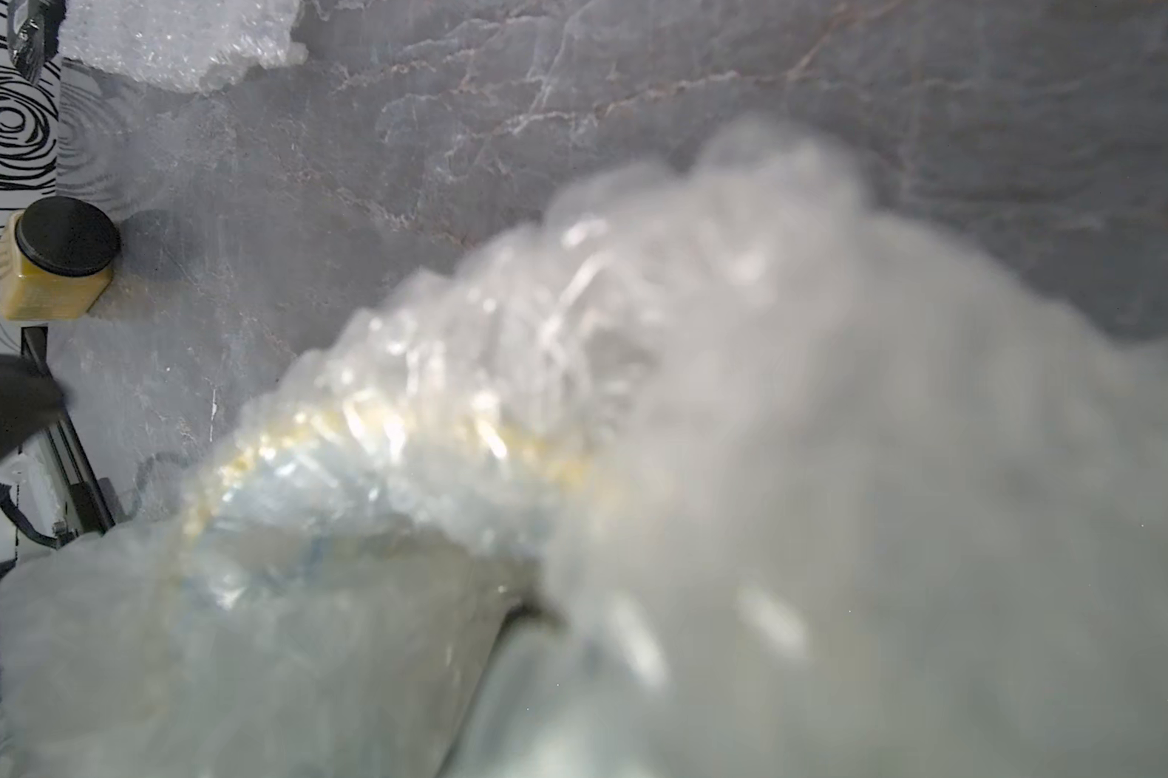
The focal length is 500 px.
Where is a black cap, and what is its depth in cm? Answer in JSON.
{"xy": [65, 235], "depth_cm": 29.0}
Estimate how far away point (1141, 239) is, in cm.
6.5
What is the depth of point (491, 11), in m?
0.126
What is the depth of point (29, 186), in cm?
44.1
